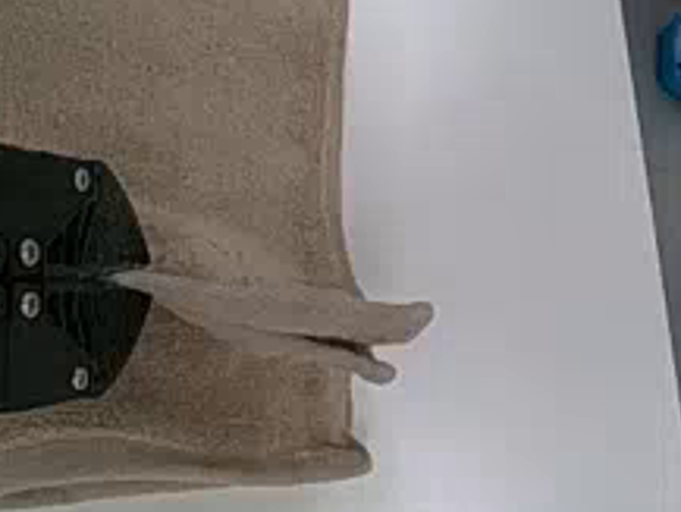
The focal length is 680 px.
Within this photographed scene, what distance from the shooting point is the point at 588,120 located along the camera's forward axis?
0.434 metres

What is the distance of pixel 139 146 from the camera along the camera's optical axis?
0.279m

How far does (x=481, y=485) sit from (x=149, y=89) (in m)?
0.241

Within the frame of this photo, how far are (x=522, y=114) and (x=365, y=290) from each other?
0.525 feet

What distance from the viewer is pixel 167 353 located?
262 millimetres

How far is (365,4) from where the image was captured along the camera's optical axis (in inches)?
14.32

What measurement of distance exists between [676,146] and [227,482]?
200.8 centimetres

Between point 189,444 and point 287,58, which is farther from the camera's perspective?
point 287,58

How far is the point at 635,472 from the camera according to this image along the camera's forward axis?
388 millimetres

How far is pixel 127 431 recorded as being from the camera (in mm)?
246

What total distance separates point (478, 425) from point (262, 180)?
16.2 cm

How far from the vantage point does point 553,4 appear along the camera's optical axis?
441mm

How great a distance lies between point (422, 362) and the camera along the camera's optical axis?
1.090 ft

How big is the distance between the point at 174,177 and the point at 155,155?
11mm

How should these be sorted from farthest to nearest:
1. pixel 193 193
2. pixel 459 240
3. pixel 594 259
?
pixel 594 259
pixel 459 240
pixel 193 193

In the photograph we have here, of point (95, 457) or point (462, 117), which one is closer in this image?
point (95, 457)

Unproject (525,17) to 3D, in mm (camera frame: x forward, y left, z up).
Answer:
(425, -117, 150)

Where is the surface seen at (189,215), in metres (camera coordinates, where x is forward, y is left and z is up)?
(0.282, 0.061, 0.017)

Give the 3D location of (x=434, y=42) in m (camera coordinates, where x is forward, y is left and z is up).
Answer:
(0.383, -0.053, 0.120)

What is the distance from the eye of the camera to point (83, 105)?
0.271 metres

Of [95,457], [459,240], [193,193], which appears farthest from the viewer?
[459,240]

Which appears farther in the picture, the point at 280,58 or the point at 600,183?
the point at 600,183

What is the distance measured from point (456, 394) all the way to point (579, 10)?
27.9 cm
